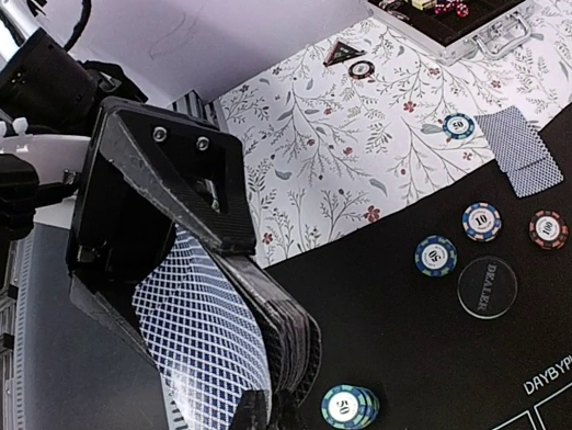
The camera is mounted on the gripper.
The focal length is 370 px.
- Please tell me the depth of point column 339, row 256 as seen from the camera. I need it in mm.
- Around 399 millimeters
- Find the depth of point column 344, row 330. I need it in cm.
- Around 35.9 centimeters
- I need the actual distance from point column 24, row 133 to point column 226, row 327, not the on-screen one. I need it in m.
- Around 0.128 meters
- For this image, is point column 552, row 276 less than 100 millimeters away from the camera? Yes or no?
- No
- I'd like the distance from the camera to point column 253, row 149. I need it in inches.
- Around 21.0 inches
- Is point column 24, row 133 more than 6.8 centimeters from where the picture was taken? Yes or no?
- Yes
